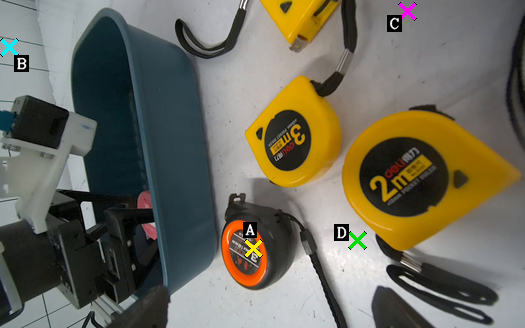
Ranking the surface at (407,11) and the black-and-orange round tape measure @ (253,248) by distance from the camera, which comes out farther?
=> The black-and-orange round tape measure @ (253,248)
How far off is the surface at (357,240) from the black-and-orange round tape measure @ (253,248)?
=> About 70 mm
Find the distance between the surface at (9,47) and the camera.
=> About 577 mm
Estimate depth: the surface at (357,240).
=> About 142 mm
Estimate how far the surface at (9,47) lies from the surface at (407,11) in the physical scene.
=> About 859 mm
